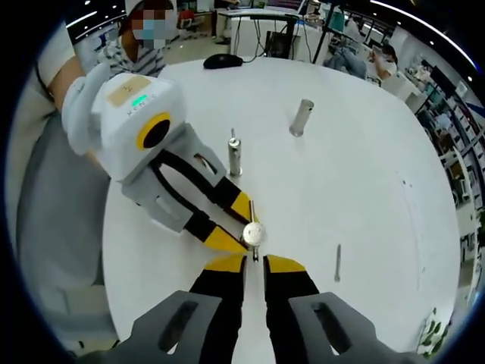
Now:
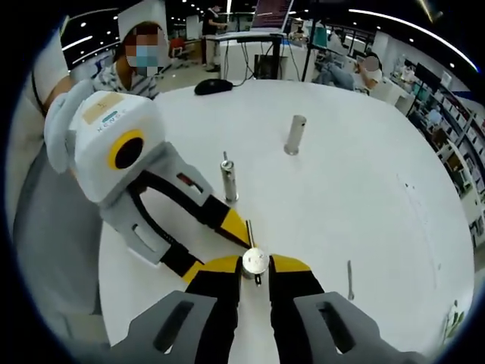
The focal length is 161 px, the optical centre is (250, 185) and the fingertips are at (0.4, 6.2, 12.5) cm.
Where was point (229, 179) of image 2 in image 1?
[235, 156]
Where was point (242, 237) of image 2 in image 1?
[245, 216]
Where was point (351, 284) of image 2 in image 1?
[338, 268]
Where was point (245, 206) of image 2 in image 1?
[248, 182]
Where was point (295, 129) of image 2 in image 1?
[302, 112]
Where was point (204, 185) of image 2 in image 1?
[219, 167]
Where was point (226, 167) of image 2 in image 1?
[233, 144]
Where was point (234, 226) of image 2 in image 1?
[241, 207]
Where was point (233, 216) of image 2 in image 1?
[242, 198]
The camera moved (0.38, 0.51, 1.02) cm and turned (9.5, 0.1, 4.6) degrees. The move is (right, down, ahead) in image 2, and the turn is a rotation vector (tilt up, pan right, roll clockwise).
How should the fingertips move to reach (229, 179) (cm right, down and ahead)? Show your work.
Match in image 1: (235, 156)
Lens distortion: small
Corrected for the turn = (235, 156) rotated by (-9.5, -0.1, -4.6) degrees = (234, 184)
Shift in x = 234 - 229 = 5 px, too small to triangulate
Depth by eye ≈ 15.9 cm
Right of the camera = (x - centre x) * depth / focal length = (229 - 250) * 15.9 / 161 = -2.1 cm
Down from the camera = (y - centre y) * depth / focal length = (179 - 185) * 15.9 / 161 = -0.6 cm
From the fingertips = (right, down, depth) - fingertips = (-2.1, -0.6, 15.9) - (0.4, 6.2, 12.5) = (-2.5, -6.8, 3.4) cm
If I closed now, would that point be between the fingertips? no
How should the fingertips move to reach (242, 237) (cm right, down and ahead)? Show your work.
Match in image 1: (245, 216)
Lens distortion: small
Corrected for the turn = (245, 216) rotated by (-9.5, -0.1, -4.6) degrees = (248, 245)
Shift in y = 245 - 237 = 8 px, too small to triangulate
Depth by eye ≈ 13.7 cm
Right of the camera ≈ -0.7 cm
Down from the camera ≈ 4.6 cm
From the fingertips = (right, down, depth) - fingertips = (-0.7, 4.6, 13.7) - (0.4, 6.2, 12.5) = (-1.1, -1.6, 1.2) cm
If I closed now, would that point be between the fingertips? maybe
